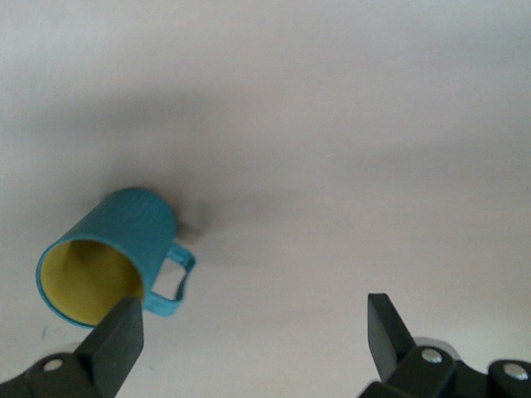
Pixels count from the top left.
Find the left/right offset of the handle relative to the tips of the gripper.
=> 0.086 metres left
Find the left/right offset of the cup relative to the tips of the gripper.
=> 0.130 metres left
How much further along its pointing direction must the tool tip go to reach the level of the handle?
=> ~0.134 metres
What's the image-vertical offset of the handle from the gripper's line in the wrist camera?
=> 0.070 metres down
